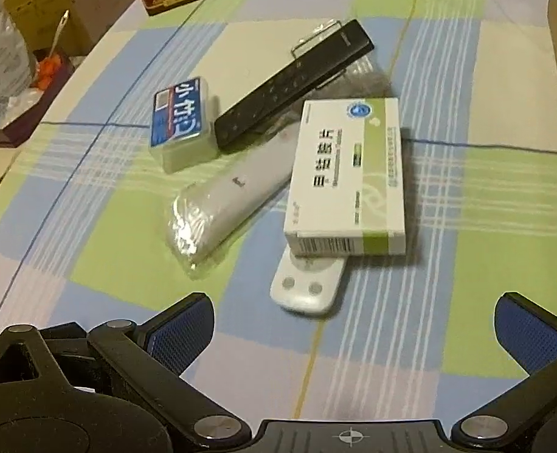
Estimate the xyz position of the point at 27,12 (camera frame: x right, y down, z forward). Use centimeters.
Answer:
(-73.7, -57.0, 104.1)

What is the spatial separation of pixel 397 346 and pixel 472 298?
54 millimetres

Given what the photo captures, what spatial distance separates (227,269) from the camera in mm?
315

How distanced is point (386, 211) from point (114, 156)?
0.925 feet

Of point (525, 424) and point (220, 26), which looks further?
point (220, 26)

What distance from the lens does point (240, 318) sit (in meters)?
0.29

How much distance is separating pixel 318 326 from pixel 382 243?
6.5 cm

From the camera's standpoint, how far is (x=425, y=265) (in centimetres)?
27.5

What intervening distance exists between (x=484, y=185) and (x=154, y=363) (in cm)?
27.5

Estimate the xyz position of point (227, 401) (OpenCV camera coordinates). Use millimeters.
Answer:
(-33, 106, 262)

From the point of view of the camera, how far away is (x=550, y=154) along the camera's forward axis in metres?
0.29

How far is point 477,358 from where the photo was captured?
233mm

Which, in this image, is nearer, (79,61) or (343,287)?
(343,287)

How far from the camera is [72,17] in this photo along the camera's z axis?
1067 millimetres

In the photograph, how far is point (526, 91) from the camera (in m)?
0.33

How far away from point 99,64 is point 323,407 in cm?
49.8

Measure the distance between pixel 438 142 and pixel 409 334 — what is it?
15.2 cm

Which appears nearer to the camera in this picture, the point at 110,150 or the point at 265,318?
the point at 265,318

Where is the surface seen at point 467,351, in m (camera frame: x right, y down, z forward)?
(0.105, 0.073, 0.237)

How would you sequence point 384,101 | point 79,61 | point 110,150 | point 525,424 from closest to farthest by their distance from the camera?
point 525,424 → point 384,101 → point 110,150 → point 79,61

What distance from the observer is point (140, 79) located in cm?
48.5

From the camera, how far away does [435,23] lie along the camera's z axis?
1.327 feet

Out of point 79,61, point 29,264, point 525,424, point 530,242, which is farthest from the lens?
point 79,61
